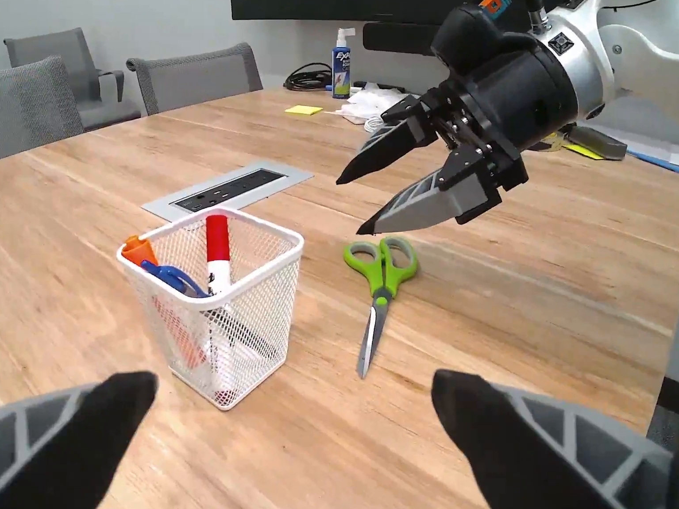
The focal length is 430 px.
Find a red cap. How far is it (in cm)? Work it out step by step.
Location: (215, 222)
Edges: (216, 215), (218, 261)
Apparent size = √((218 - 216)² + (261 - 215)²) = 46 px
Actual size ≈ 3.5 cm
Distance from the camera = focal length × actual size / apparent size = 430 × 3.5 / 46 = 32.7 cm
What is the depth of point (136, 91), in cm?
233.0
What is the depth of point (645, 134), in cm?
91.3
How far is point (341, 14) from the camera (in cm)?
119.8
